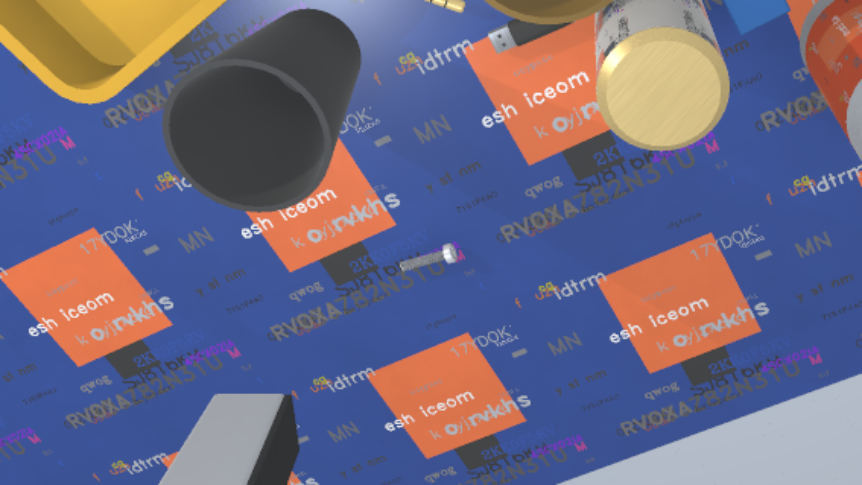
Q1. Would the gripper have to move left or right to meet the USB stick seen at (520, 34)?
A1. left

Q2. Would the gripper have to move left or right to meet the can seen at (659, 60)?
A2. right

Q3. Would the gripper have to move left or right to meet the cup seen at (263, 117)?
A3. left

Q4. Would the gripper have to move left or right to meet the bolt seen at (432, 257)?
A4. left

